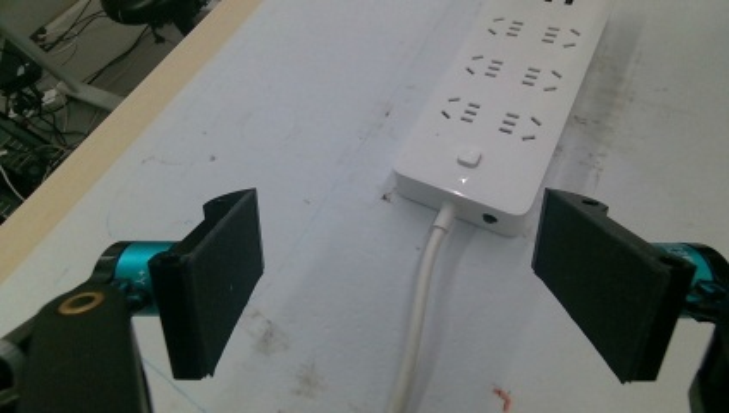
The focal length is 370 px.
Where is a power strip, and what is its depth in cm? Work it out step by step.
Position in the image: (475, 159)
Endpoints: (446, 74), (564, 121)
Span in the image = √((564 − 446)² + (121 − 74)²) = 127 px
Real span ≈ 8.4 cm
Distance from the camera = focal length × real span / span in the image = 370 × 8.4 / 127 = 24.5 cm
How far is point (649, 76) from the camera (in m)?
0.26
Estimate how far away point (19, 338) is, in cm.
6.2
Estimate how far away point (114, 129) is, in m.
0.38
